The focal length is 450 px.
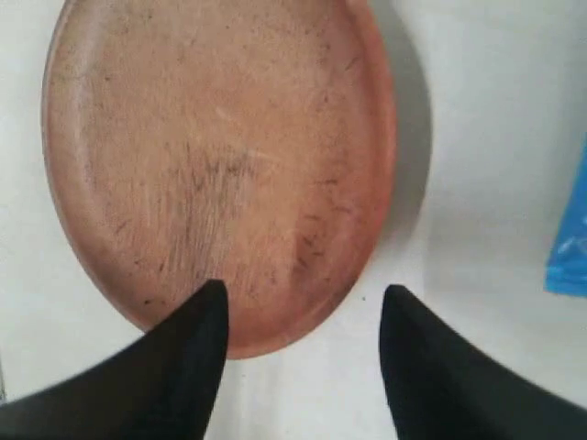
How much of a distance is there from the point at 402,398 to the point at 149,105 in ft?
0.430

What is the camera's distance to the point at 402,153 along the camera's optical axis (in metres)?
0.136

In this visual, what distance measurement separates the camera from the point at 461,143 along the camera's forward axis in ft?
0.420

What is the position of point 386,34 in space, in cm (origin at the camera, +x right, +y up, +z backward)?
(2.7, 4.9, -13.1)

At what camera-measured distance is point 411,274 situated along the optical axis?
0.464ft

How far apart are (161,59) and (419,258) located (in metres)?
0.113

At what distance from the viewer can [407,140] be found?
134 millimetres

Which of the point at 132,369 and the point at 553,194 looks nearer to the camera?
the point at 132,369

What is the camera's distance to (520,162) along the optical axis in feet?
0.402

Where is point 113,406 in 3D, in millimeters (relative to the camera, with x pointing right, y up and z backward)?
(-24, -27, -60)

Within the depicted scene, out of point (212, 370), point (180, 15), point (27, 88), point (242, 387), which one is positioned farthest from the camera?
point (27, 88)

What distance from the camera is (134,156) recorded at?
0.177 meters

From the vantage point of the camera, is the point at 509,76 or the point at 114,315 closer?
the point at 509,76

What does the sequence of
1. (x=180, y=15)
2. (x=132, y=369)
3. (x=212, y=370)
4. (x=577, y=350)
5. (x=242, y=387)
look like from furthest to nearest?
1. (x=242, y=387)
2. (x=180, y=15)
3. (x=577, y=350)
4. (x=212, y=370)
5. (x=132, y=369)

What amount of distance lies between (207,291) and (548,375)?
3.89 inches

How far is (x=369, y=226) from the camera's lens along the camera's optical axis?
5.08 inches

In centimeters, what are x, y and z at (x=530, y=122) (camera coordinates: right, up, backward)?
(6.3, 2.1, -12.0)

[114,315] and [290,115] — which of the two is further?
[114,315]

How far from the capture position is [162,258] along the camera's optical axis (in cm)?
17.7

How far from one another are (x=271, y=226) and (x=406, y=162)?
5.0cm

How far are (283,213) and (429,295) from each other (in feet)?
0.173

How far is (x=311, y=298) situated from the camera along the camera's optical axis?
0.476 ft

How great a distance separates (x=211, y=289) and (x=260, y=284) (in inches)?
1.99
